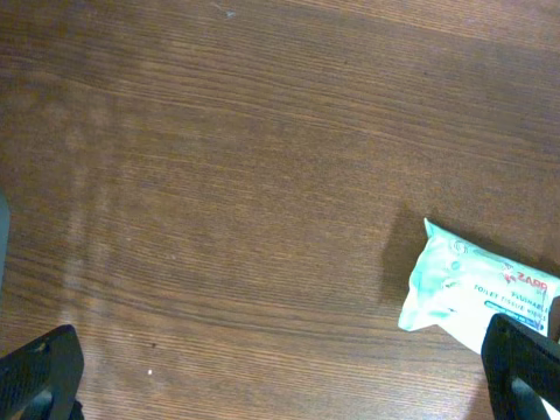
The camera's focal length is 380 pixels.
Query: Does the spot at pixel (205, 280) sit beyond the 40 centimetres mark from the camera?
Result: no
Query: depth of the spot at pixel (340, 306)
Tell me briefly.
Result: Roughly 29.2 centimetres.
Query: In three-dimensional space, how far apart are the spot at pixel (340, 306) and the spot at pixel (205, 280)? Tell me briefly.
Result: Around 10.5 centimetres, point to point.
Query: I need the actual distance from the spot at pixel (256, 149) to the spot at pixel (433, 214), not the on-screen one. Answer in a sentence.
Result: It's about 15.2 centimetres.
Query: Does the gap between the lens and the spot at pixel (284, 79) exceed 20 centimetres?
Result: yes
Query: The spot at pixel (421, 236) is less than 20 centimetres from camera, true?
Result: no
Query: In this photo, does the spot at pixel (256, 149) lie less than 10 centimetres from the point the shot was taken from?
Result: no
